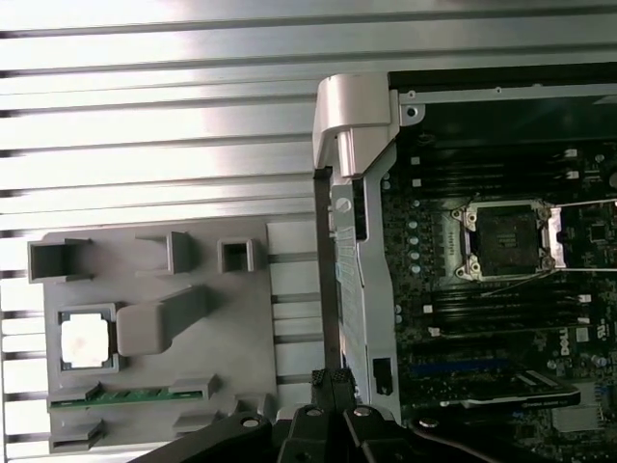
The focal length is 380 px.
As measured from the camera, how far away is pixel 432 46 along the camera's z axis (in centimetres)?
38.9

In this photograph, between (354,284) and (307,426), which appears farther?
(354,284)

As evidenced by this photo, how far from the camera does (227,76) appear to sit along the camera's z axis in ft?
1.258

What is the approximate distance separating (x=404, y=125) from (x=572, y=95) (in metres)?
0.097

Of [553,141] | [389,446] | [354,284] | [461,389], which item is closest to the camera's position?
[389,446]

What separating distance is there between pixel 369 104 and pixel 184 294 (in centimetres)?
20.6

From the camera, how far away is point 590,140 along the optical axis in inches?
14.40

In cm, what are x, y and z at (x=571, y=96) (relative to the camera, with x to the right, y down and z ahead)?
(15.2, -8.0, 21.8)

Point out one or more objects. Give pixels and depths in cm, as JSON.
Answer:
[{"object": "socket", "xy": [506, 236], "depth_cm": 36.1}, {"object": "cpu", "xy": [85, 340], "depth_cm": 35.1}]

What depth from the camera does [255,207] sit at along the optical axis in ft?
1.246

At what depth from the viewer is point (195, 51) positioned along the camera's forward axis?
1.259ft

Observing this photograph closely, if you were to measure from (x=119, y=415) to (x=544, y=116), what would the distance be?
44.9cm

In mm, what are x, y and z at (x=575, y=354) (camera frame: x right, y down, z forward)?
(257, 114, 362)

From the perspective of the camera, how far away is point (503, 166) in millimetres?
363

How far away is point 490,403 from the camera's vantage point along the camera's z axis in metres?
0.287

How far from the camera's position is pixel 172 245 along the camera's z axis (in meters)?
0.332

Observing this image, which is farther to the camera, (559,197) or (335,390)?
(559,197)

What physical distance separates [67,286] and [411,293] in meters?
0.329
